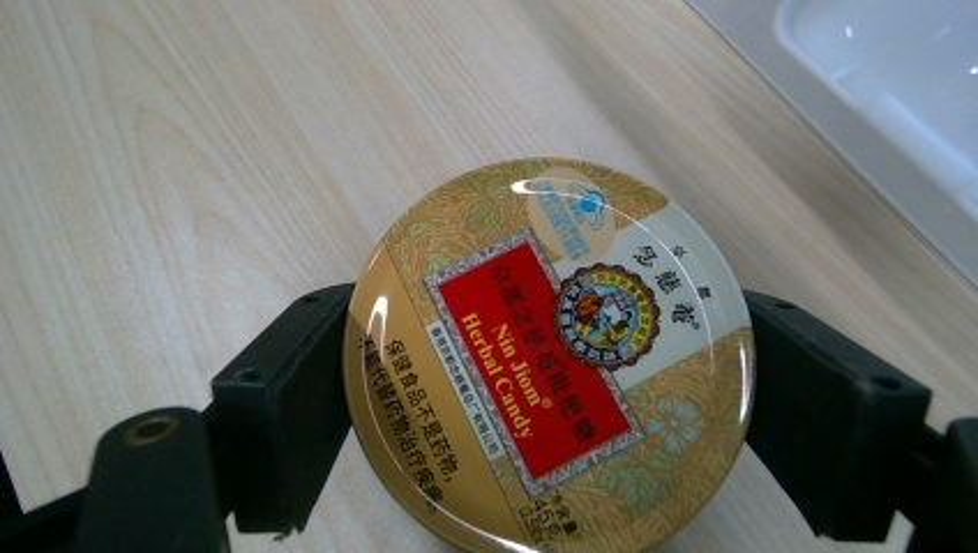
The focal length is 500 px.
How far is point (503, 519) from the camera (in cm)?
7.2
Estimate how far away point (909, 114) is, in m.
0.084
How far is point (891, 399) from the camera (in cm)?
6.1
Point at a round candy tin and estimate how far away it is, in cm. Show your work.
Pixel: (547, 349)
Edges: (344, 354), (753, 354)
Apparent size = 753 - 344 = 409 px
True size ≈ 6.4 cm
Distance from the camera = focal length × true size / apparent size = 500 × 6.4 / 409 = 7.8 cm
